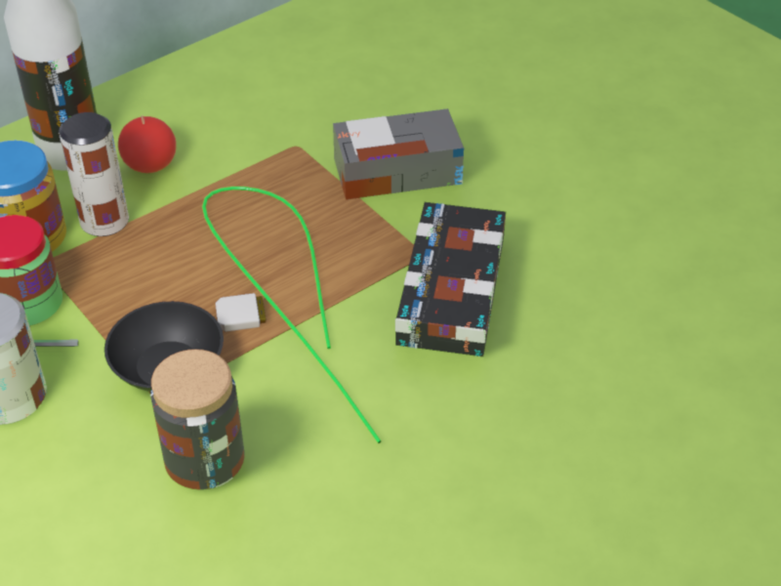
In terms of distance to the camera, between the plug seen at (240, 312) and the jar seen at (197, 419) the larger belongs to the plug.
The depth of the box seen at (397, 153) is 1.39 m.
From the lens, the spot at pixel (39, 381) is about 1.19 m away.
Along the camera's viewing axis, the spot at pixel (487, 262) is 1.30 m out.
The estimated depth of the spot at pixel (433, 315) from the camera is 1.24 m.
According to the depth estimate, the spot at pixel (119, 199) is 1.35 m from the camera.
